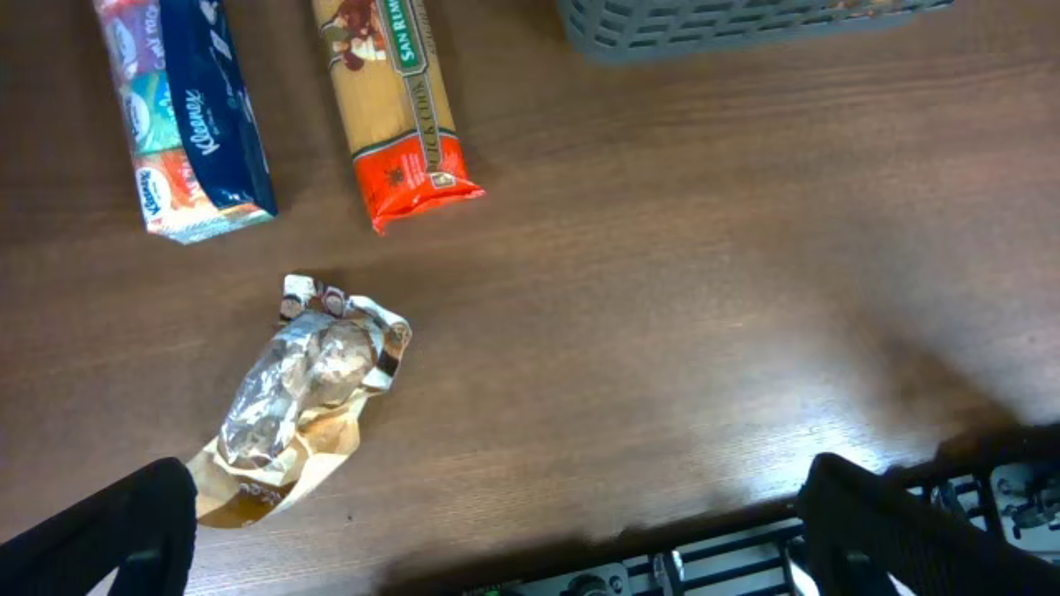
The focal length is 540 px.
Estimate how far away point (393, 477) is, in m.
0.412
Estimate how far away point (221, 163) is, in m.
0.361
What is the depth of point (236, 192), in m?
0.365
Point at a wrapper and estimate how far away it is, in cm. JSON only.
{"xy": [289, 437], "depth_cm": 35.8}
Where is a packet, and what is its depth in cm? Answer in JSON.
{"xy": [204, 187], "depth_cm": 35.7}
